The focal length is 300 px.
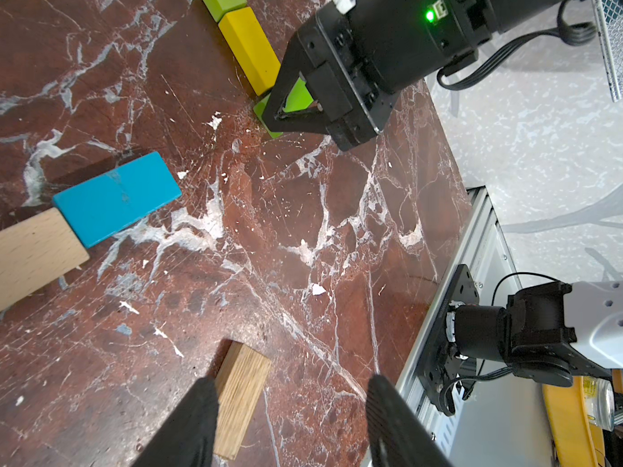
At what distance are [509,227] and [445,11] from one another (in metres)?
0.628

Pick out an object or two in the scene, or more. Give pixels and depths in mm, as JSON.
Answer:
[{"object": "blue block", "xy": [117, 196], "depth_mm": 161}, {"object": "brown wood block", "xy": [241, 401], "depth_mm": 201}]

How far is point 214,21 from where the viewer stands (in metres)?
0.235

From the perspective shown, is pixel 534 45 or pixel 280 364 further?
pixel 534 45

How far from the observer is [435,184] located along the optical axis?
48.1cm

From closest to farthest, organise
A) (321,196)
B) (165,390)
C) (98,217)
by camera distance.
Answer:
(98,217) < (165,390) < (321,196)

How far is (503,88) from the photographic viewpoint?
0.529 meters

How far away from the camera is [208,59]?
228 millimetres

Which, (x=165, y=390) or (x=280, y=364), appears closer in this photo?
(x=165, y=390)

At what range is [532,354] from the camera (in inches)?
13.63

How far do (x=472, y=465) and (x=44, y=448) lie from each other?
0.496 m

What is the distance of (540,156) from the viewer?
0.556m

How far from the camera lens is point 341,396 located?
0.936 feet

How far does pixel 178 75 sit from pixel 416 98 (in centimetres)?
38.1

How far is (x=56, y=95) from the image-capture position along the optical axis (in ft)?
0.516

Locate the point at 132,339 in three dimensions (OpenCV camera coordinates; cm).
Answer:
(-10.5, 5.8, 17.2)

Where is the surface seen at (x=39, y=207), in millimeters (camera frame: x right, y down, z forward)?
(-142, -13, 148)

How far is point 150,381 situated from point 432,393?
0.323 meters
